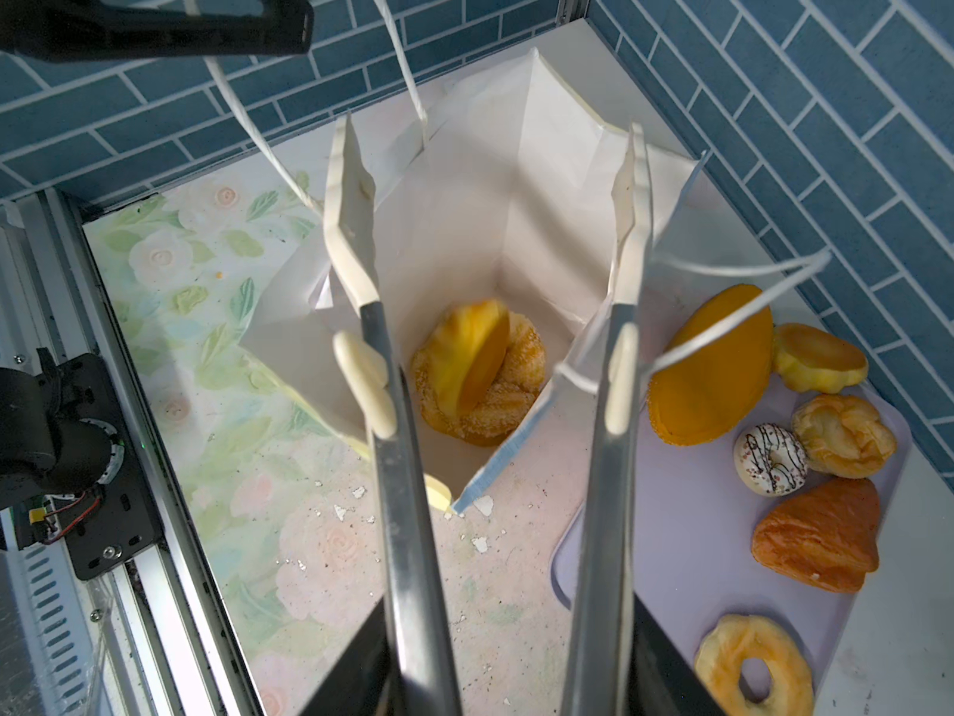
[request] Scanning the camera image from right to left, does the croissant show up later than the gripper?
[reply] No
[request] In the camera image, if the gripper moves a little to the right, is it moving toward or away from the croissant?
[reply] Toward
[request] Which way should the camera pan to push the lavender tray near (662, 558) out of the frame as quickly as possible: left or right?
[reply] Left
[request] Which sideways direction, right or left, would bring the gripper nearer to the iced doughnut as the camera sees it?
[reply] Right
